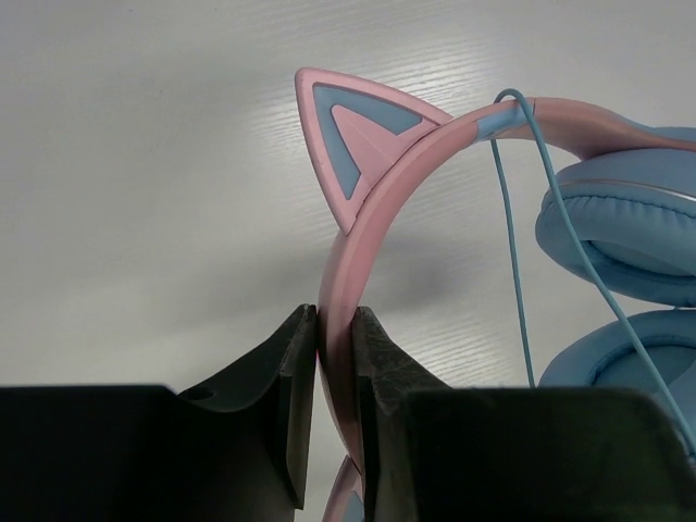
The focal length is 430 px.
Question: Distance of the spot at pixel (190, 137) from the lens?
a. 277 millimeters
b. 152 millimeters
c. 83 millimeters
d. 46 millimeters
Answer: a

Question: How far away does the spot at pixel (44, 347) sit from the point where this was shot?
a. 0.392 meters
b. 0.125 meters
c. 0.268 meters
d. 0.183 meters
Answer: c

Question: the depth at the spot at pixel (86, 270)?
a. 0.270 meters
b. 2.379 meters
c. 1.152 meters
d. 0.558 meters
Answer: a

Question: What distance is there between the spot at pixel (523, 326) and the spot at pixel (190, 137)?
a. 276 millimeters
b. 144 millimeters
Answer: a

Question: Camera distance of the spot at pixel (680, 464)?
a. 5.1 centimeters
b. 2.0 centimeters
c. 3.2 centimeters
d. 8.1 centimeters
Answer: c

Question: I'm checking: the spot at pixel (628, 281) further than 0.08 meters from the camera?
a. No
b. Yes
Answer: b

